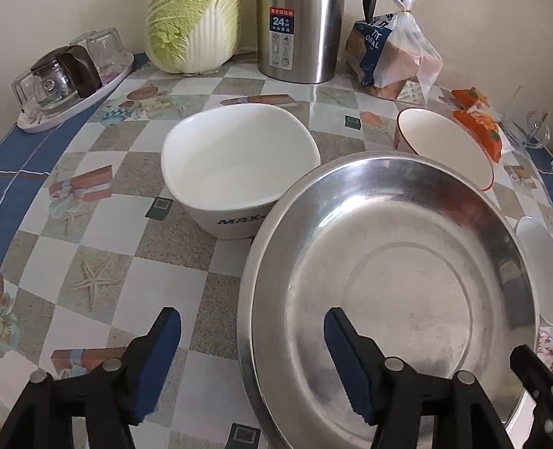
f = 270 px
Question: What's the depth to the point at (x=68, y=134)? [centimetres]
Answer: 29

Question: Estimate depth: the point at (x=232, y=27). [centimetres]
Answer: 31

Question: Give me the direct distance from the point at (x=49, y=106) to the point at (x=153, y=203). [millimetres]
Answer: 340

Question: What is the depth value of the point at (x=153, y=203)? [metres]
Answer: 0.23

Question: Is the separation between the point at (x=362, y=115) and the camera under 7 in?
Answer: No

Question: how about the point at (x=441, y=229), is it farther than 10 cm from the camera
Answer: Yes

